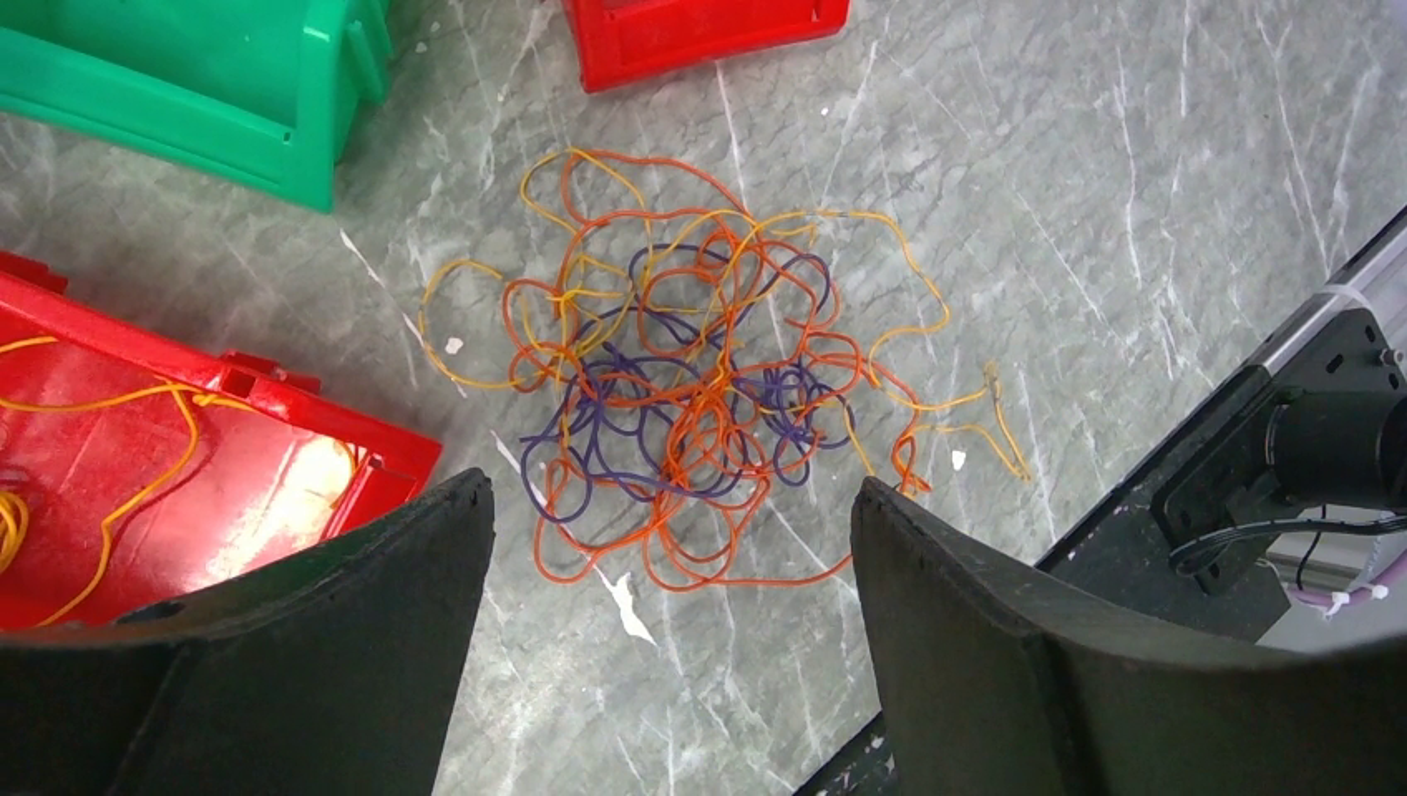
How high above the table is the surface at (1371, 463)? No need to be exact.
6 centimeters
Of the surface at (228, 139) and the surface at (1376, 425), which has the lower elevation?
The surface at (228, 139)
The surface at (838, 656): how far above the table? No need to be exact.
0 centimeters
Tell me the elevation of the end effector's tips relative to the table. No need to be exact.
16 centimeters
